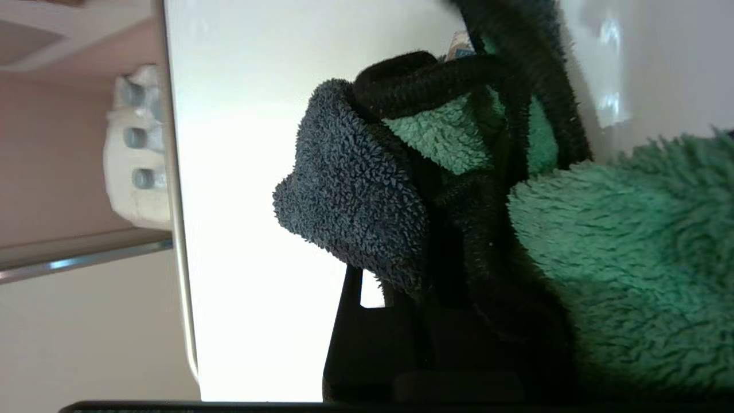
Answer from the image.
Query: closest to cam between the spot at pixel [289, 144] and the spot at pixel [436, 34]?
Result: spot at pixel [436, 34]
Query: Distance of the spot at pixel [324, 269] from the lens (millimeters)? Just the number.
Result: 202
